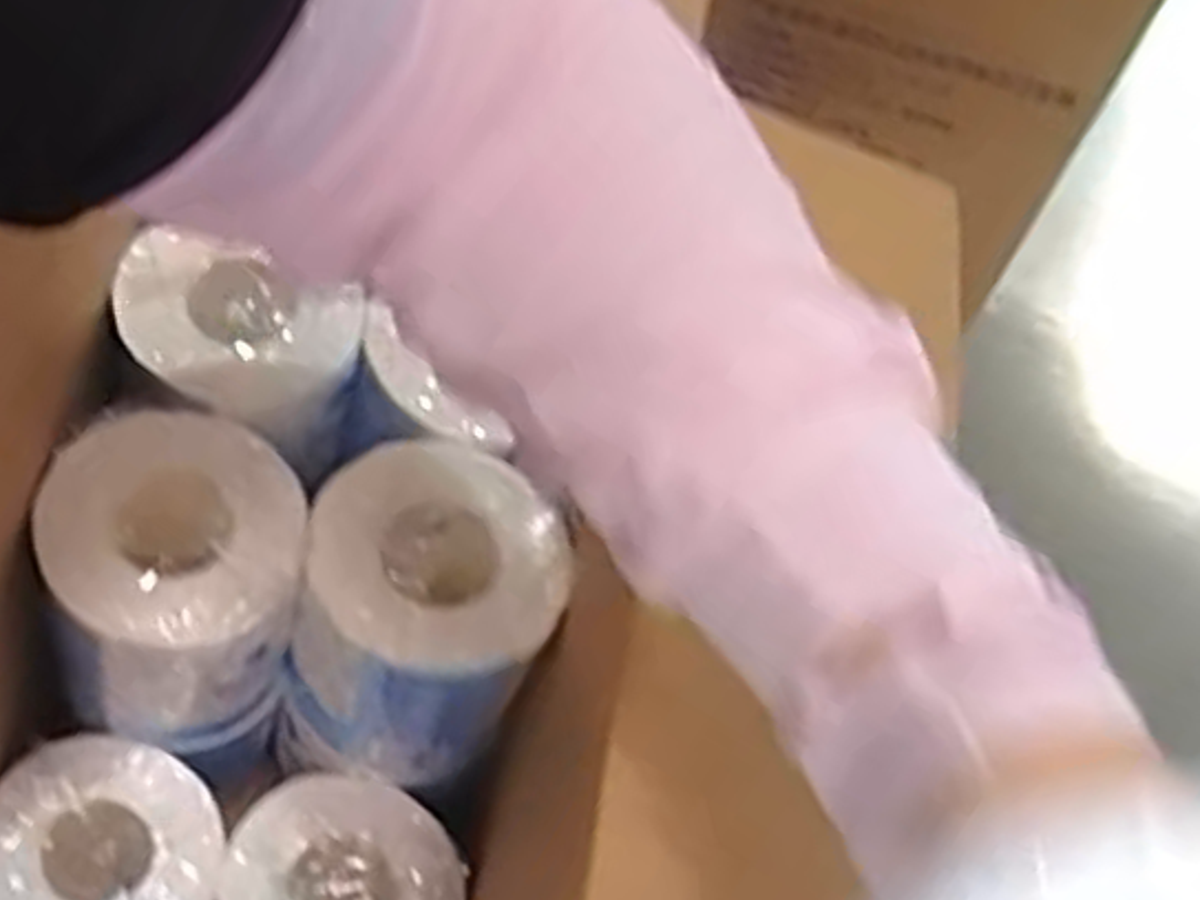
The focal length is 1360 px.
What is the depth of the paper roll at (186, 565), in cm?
54.6
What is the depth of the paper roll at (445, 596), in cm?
55.3
